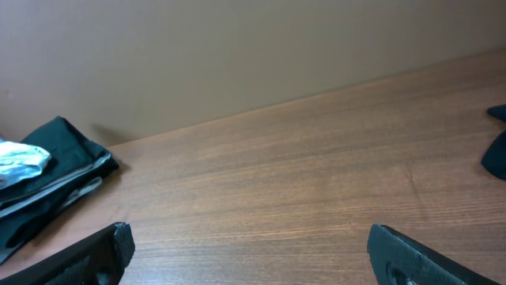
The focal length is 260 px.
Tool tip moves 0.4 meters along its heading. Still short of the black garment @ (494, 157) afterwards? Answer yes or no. no
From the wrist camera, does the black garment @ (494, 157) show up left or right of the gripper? right
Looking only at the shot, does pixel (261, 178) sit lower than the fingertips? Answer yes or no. no
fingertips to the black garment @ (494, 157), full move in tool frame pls 0.278 meters to the right, then 0.067 meters down, then 0.188 meters forward
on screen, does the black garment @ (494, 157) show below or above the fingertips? above
